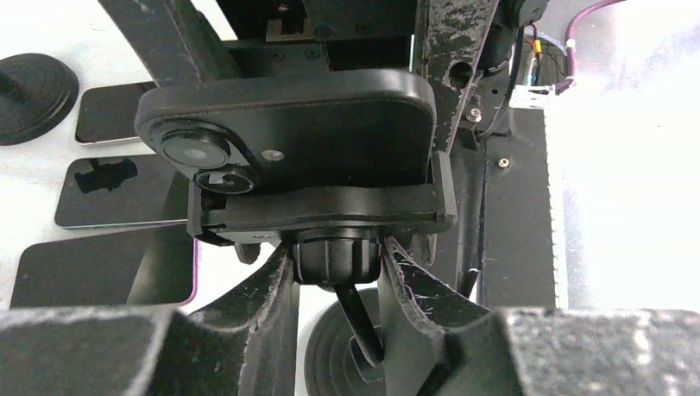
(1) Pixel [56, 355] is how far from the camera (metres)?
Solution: Looks like 0.032 metres.
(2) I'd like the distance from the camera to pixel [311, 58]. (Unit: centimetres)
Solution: Its depth is about 14.7 centimetres.
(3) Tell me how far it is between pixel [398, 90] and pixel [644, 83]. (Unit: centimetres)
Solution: Straight line: 43.8 centimetres.
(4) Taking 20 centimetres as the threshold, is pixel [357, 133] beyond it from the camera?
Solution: Nope
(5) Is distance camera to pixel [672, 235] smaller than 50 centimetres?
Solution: Yep
